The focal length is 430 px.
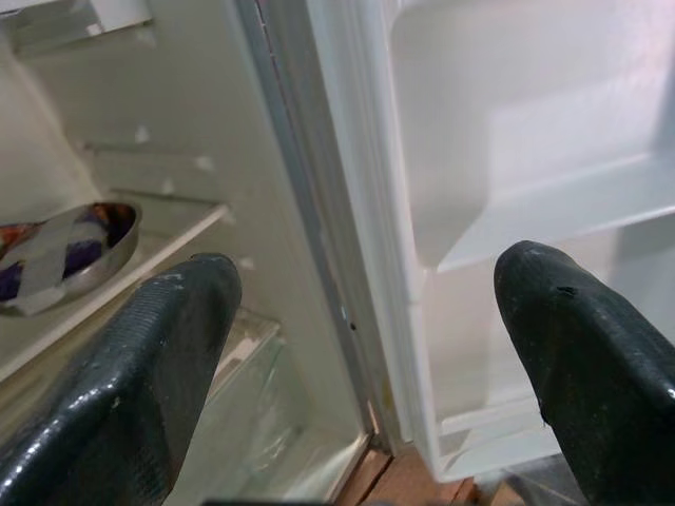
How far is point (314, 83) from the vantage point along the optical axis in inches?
12.48

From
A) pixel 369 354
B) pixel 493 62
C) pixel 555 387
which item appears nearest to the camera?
pixel 555 387

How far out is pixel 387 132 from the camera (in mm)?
267

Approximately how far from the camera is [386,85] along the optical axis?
0.822ft

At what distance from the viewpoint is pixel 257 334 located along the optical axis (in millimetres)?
549

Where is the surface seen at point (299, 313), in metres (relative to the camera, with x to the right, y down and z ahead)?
(-0.049, 0.076, 0.527)

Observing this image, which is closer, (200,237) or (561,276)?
(561,276)

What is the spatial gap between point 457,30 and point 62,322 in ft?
1.25

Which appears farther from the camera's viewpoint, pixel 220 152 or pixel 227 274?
pixel 220 152

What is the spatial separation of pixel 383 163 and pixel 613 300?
223 millimetres

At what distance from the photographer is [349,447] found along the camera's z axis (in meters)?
0.65

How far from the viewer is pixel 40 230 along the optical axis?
421 mm

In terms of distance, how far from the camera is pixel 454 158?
0.37 m

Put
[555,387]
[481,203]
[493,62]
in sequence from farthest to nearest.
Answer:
[481,203], [493,62], [555,387]

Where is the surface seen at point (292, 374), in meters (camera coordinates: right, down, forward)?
(-0.066, 0.177, 0.619)

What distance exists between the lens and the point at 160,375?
0.06 metres

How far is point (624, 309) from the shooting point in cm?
6.6

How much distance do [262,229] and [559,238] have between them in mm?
286

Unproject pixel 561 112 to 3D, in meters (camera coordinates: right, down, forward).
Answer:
(0.187, -0.117, 0.361)

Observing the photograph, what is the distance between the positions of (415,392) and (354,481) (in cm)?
29.9

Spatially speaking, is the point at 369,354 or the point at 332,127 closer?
the point at 332,127

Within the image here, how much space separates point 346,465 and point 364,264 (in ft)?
1.23

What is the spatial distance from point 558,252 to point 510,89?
0.30 m
